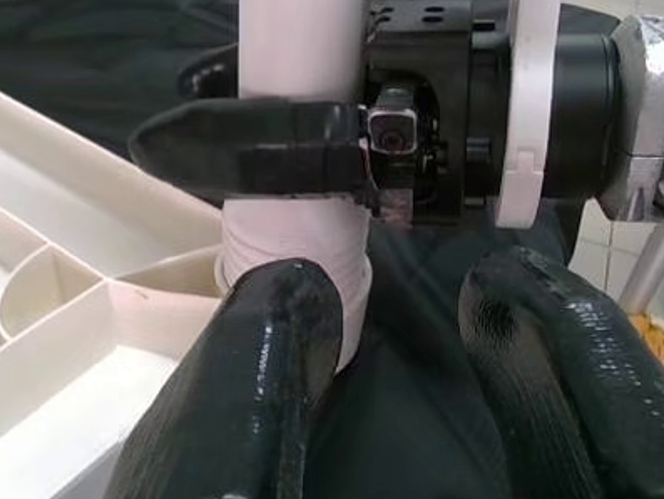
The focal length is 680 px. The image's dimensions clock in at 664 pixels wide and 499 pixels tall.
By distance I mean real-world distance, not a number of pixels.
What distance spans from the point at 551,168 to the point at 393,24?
0.184 feet

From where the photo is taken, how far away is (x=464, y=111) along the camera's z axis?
172mm

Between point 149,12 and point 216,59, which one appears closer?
point 216,59

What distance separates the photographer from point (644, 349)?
6.9 centimetres

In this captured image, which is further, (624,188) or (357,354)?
(357,354)

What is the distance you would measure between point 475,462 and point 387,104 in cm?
12.7

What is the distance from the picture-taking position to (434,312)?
273 mm

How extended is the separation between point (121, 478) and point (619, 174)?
0.503 ft

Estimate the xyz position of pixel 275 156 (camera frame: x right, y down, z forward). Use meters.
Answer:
(-0.014, -0.023, 0.168)

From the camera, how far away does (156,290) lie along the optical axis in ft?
0.727

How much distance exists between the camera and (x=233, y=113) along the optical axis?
0.560 ft

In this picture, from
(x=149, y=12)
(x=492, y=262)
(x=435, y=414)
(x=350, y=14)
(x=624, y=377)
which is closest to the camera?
(x=624, y=377)

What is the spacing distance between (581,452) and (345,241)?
149mm

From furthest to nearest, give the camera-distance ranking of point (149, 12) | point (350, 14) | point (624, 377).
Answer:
point (149, 12) > point (350, 14) > point (624, 377)

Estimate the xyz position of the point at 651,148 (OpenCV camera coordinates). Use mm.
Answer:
(80, -25, 168)

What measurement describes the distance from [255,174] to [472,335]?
0.290 ft

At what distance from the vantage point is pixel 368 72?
0.181m

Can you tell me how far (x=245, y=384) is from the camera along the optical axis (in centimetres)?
6.6

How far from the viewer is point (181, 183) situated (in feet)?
0.603

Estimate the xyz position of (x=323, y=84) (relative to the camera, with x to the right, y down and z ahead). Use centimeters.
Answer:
(-0.2, -4.3, 17.6)

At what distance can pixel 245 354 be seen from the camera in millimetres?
71

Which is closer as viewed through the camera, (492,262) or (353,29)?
(492,262)

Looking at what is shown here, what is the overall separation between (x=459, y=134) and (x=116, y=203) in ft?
0.515
